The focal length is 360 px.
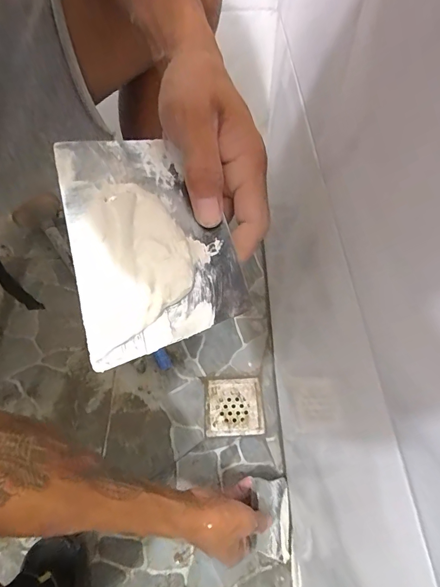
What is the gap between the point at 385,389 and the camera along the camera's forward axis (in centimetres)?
20.8

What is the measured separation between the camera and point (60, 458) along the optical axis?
0.302 m

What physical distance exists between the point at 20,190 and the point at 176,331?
323mm

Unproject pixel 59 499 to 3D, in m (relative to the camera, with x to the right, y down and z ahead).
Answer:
(-0.128, 0.165, 0.284)

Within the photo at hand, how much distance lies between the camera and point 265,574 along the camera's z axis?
46.5cm

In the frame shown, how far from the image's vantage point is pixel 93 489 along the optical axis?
0.311 m

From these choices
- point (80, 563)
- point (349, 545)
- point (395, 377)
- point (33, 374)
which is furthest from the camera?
point (33, 374)

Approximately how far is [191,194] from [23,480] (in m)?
0.240

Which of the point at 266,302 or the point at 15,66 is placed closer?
the point at 15,66

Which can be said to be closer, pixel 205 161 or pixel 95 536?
pixel 205 161

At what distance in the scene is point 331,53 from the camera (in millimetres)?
298

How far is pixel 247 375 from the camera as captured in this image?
64.5 centimetres

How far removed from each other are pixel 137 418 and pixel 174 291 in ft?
1.497

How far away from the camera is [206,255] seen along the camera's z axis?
0.717ft

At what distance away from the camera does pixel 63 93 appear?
0.369 metres

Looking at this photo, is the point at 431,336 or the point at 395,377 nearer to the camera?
the point at 431,336

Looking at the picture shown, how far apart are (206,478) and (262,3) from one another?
2.295 feet

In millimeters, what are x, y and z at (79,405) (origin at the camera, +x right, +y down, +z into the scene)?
(-234, 188, 599)

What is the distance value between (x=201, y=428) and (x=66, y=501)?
0.324 metres

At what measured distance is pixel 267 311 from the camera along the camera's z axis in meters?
0.698

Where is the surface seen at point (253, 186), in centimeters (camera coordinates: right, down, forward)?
(2.0, -6.2, 21.7)

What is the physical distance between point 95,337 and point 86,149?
4.71 inches

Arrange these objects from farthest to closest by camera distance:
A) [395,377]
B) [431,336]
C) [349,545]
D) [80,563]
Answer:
[80,563] > [349,545] > [395,377] > [431,336]
